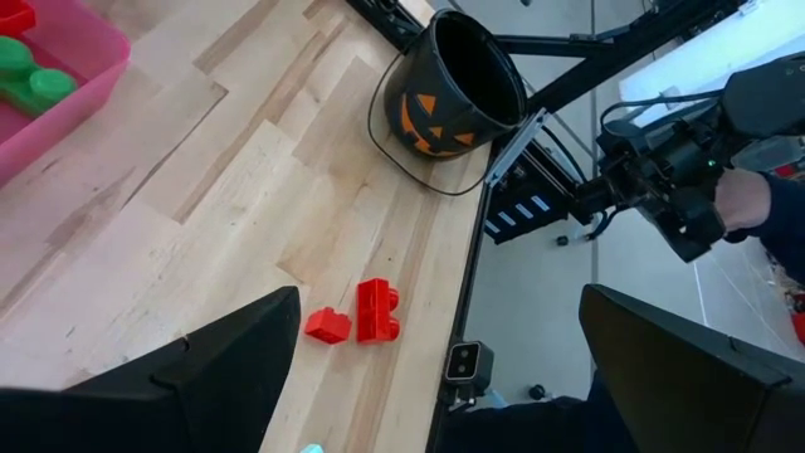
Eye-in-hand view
What left-right and up-down translation of the end effector aligns it with the pink rectangular tray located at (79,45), leaving depth alone?
a) left 27.3 cm, down 8.4 cm
b) left 27.3 cm, up 8.4 cm
c) right 27.3 cm, down 8.4 cm
d) right 27.3 cm, up 8.4 cm

b

how much further forward from the fingertips to the pink rectangular tray
a) 52.2 cm
b) 12.6 cm
c) 25.7 cm
d) 6.2 cm

c

